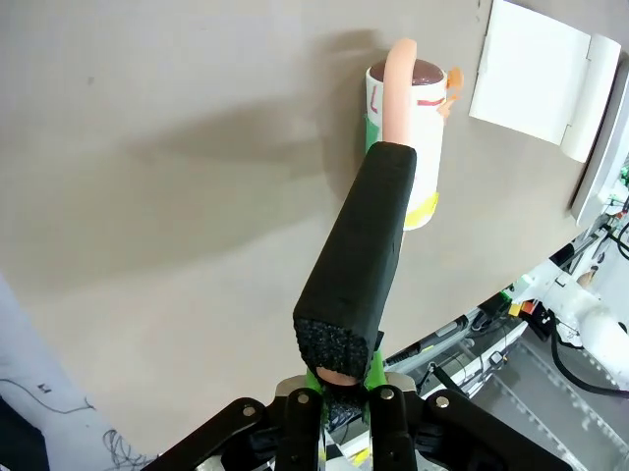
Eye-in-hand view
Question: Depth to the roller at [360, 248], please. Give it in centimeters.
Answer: 9.7 cm

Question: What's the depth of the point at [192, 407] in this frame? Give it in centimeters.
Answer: 30.2 cm

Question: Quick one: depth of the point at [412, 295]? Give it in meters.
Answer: 0.389 m

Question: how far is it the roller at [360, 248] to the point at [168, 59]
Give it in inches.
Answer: 4.8 in

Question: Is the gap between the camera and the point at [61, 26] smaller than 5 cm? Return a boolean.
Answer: false

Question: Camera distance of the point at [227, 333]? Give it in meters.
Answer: 0.265 m

